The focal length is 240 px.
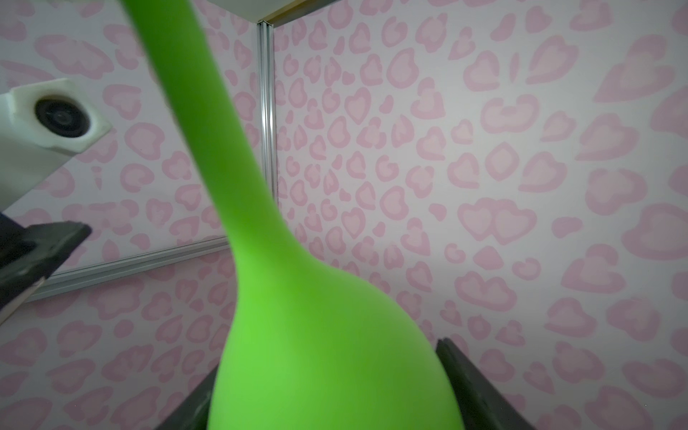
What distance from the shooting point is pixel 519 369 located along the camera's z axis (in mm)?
440

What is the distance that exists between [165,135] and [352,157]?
0.429 m

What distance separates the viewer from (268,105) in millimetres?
708

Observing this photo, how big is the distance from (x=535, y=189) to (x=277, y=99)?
2.174 feet

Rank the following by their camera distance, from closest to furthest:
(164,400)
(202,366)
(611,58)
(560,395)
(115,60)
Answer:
(611,58) → (560,395) → (115,60) → (164,400) → (202,366)

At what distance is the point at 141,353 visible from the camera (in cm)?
55.4

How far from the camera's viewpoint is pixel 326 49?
599 mm

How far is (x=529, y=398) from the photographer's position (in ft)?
1.430

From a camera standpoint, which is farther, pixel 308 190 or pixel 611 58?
pixel 308 190

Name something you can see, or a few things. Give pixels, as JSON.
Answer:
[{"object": "bowl", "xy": [320, 335]}]

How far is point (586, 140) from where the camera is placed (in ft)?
1.175

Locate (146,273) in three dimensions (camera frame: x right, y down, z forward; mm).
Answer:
(-443, 122, 545)

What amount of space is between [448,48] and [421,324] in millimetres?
531

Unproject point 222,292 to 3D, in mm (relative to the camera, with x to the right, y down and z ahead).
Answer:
(-345, 206, 695)

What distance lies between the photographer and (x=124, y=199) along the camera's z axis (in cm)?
49.9

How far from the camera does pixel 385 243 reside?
57.4 centimetres

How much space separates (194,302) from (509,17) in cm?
87.6

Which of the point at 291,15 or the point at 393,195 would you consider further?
the point at 291,15
